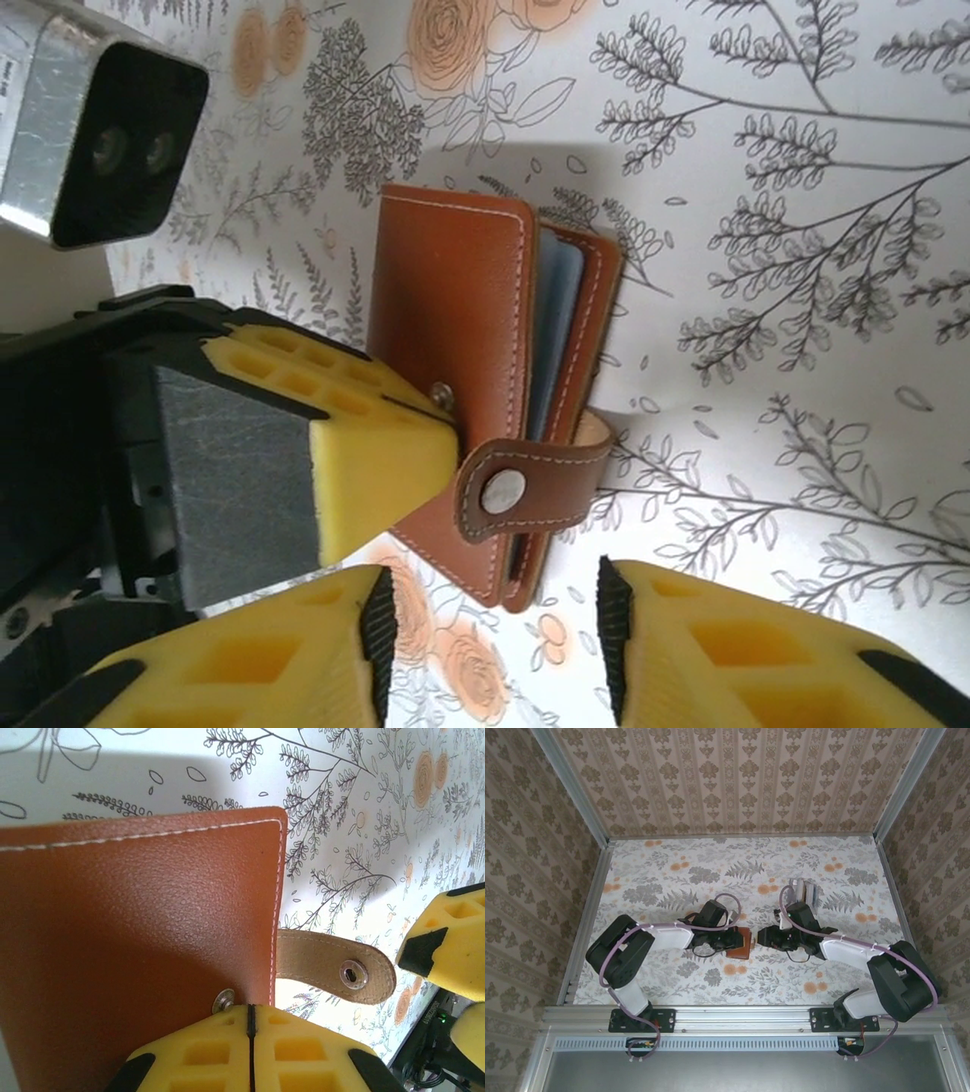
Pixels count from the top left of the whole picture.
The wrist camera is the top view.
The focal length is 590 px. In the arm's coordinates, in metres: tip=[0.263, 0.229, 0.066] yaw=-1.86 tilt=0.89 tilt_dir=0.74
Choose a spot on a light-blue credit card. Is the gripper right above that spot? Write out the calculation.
Light-blue credit card: pixel (556, 326)
Where the gripper would land: (675, 516)
Gap right in the image ≈ -0.023 m
Gap up in the image ≈ 0.042 m
Image right, in the arm's axes = (cos(yaw), sin(yaw)) = (cos(-1.86), sin(-1.86)) = (-0.285, -0.958)
Image up, in the arm's axes = (-sin(yaw), cos(yaw)) = (0.958, -0.285)
Move = gap right * image right + gap up * image up = -0.023 * (-0.285, -0.958) + 0.042 * (0.958, -0.285) = (0.047, 0.010) m
Goal = tip + move = (0.263, 0.229) + (0.047, 0.010) = (0.310, 0.239) m
Length of the move = sqrt(0.047^2 + 0.010^2) = 0.048 m
Lined up (within 0.02 m)? 0.048 >= 0.02, so no
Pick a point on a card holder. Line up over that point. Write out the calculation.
Card holder: pixel (455, 349)
Where the gripper would land: (675, 516)
Gap right in the image ≈ -0.048 m
Gap up in the image ≈ 0.038 m
Image right, in the arm's axes = (cos(yaw), sin(yaw)) = (cos(-1.86), sin(-1.86)) = (-0.285, -0.958)
Image up, in the arm's axes = (-sin(yaw), cos(yaw)) = (0.958, -0.285)
Move = gap right * image right + gap up * image up = -0.048 * (-0.285, -0.958) + 0.038 * (0.958, -0.285) = (0.050, 0.035) m
Goal = tip + move = (0.263, 0.229) + (0.050, 0.035) = (0.313, 0.264) m
Length of the move = sqrt(0.050^2 + 0.035^2) = 0.061 m
Lined up before the move (within 0.02 m)? 0.061 >= 0.02, so no
